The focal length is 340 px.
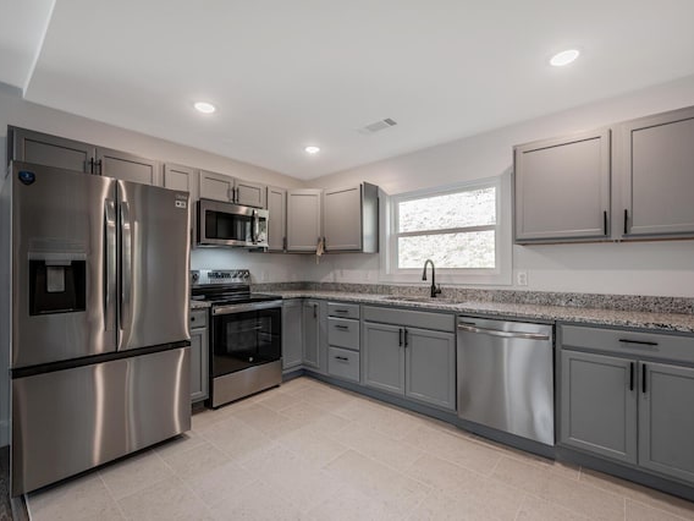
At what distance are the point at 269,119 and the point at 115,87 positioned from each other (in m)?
1.11

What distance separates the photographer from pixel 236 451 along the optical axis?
90.6 inches

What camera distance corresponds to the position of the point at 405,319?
298 centimetres

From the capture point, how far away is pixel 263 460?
2.21 m

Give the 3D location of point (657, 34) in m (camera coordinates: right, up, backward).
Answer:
(1.70, 1.23, -1.88)

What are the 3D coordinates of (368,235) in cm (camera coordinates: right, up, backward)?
(24, 29, -388)

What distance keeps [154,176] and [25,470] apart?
2.21m

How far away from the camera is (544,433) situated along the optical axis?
89.2 inches

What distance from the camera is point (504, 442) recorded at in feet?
8.19

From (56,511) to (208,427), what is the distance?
101cm

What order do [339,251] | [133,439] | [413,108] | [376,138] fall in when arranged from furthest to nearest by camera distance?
[339,251]
[376,138]
[413,108]
[133,439]

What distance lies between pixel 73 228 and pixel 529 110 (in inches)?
132

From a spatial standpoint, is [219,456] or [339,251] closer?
[219,456]

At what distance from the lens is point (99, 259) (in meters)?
2.03

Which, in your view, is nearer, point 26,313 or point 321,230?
point 26,313

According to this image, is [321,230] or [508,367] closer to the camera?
[508,367]

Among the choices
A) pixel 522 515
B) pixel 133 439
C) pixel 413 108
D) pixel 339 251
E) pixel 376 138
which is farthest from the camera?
pixel 339 251

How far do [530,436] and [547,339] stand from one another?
67 centimetres

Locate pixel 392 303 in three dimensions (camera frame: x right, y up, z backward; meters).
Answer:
(0.41, -0.39, -3.04)

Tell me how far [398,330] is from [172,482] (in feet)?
6.37

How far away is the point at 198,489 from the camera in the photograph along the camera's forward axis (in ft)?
6.26

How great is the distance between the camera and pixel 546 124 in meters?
2.86

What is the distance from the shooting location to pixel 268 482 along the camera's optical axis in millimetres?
1984
